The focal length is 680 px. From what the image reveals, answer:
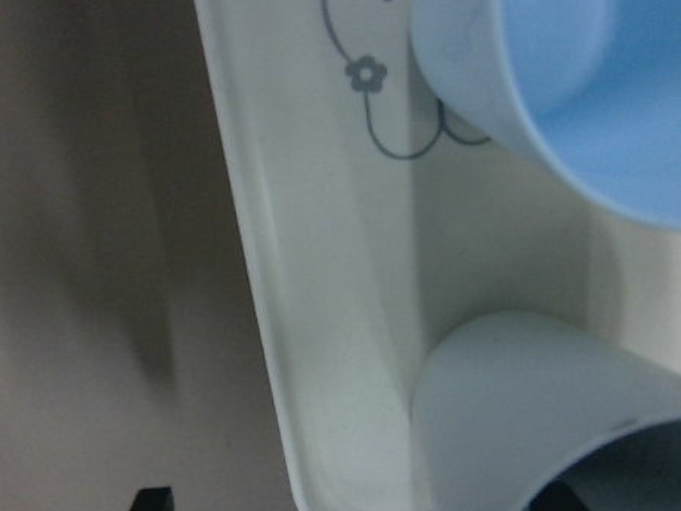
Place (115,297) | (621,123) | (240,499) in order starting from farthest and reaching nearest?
(240,499), (115,297), (621,123)

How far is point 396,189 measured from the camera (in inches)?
6.93

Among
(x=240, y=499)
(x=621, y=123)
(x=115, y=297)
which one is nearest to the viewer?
(x=621, y=123)

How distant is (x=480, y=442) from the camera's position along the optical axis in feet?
0.477

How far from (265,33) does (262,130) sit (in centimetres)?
2.3

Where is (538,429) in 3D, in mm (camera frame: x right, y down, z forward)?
(39, 34, 136)

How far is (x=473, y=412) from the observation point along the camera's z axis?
0.508ft

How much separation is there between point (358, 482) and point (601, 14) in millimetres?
138

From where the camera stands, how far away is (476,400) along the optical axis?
0.516 ft

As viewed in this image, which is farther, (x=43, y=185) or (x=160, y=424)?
(x=160, y=424)

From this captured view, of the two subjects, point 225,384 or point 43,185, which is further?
point 225,384

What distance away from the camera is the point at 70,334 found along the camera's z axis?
0.575ft

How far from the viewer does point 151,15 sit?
0.158 meters

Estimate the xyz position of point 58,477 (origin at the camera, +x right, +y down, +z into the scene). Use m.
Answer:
(-0.078, 0.062, 0.184)

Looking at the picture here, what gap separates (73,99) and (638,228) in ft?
0.493

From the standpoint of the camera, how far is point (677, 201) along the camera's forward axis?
11.5cm

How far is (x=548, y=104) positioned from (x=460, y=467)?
91 mm

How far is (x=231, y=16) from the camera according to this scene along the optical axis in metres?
0.158

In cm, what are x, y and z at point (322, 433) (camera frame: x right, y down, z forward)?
(-0.5, 5.0, 19.1)

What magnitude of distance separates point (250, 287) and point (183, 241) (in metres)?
0.021

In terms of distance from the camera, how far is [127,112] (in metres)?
0.163

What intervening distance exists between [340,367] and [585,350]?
0.062 m

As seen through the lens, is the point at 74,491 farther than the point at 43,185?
Yes
